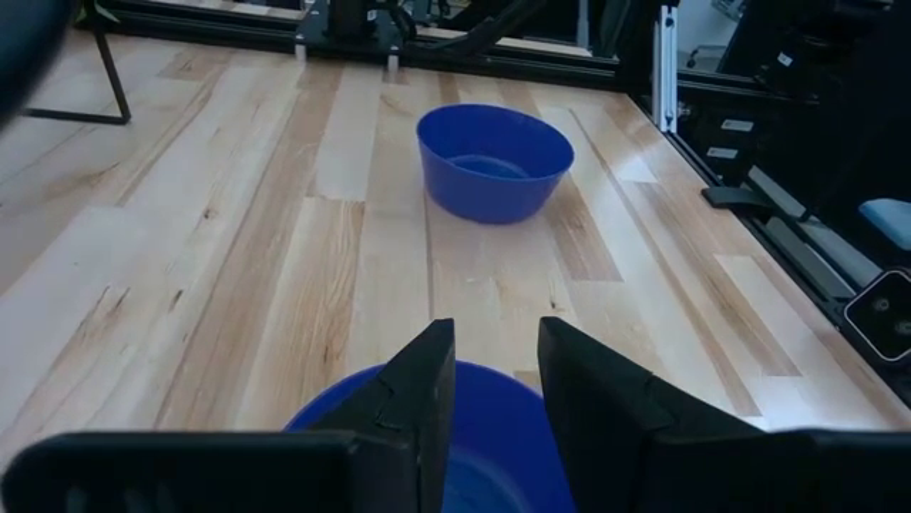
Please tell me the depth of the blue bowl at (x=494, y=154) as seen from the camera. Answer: 0.408 meters
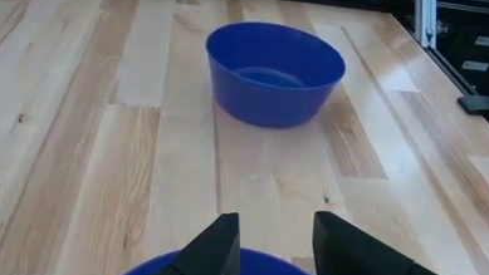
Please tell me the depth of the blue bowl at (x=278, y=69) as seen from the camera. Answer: 0.407 meters
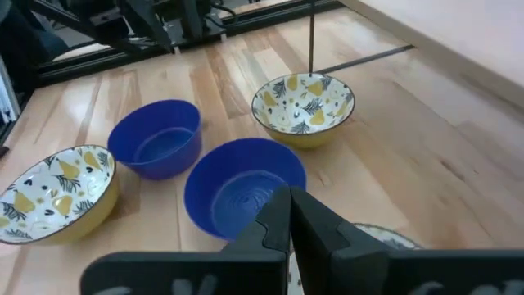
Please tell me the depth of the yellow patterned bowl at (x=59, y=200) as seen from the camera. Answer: 0.307 meters
